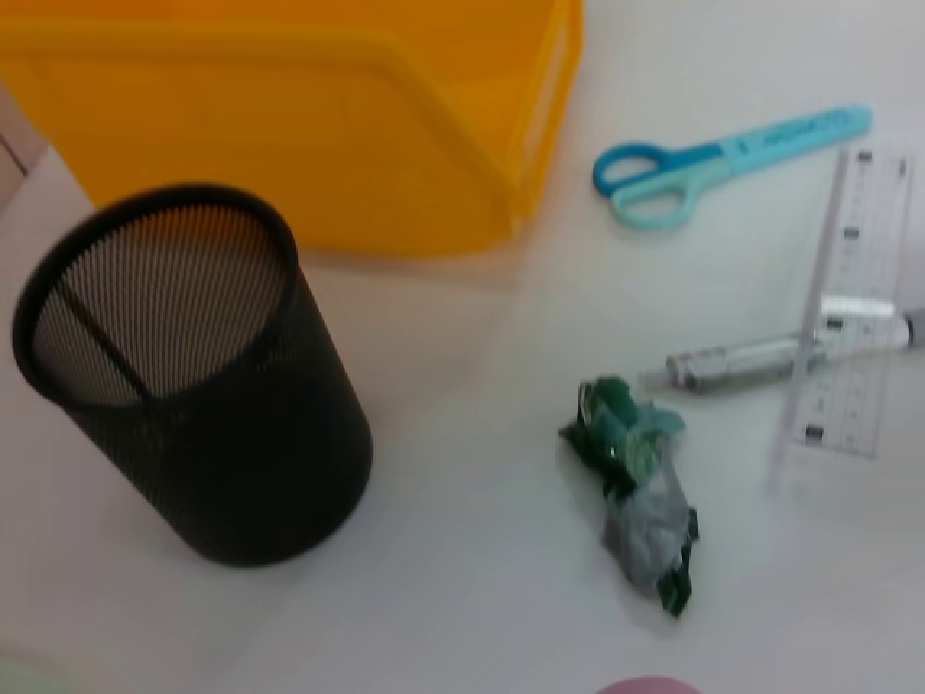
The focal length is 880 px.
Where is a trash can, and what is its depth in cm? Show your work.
Location: (168, 324)
Opposite edges: (81, 226), (356, 503)
Size in the image = sqrt((356 - 81)^2 + (503 - 226)^2) = 390 px
True size ≈ 12.9 cm
Distance from the camera = focal length * true size / size in the image = 880 * 12.9 / 390 = 29.1 cm
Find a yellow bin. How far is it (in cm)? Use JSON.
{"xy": [393, 123], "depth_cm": 31.0}
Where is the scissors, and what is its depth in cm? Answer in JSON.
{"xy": [685, 172], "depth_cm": 38.0}
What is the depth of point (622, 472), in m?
0.287
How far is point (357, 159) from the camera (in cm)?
33.3
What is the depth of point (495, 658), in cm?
28.0
